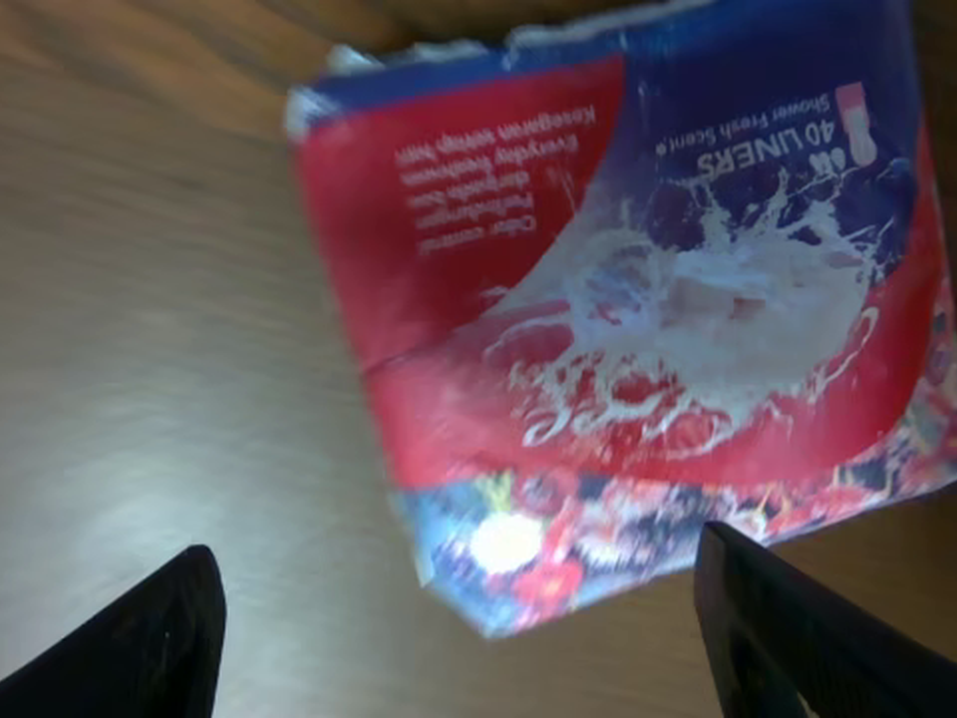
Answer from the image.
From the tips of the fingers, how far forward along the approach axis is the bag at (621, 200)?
around 6.3 centimetres
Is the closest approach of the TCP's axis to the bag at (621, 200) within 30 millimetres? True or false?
false
